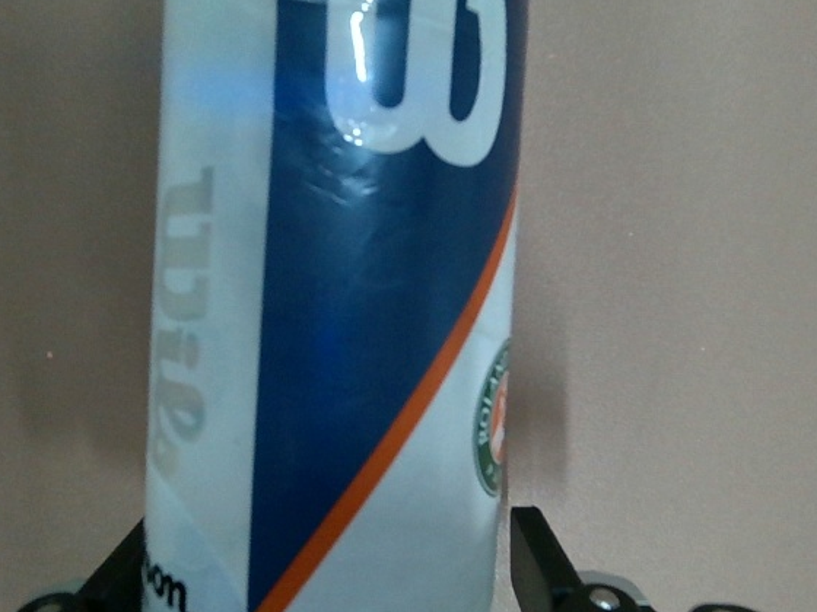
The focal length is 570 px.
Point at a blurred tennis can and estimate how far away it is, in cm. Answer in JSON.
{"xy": [350, 315], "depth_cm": 9.0}
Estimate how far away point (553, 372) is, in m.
0.160
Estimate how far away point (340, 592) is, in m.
0.093
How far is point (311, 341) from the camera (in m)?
0.089
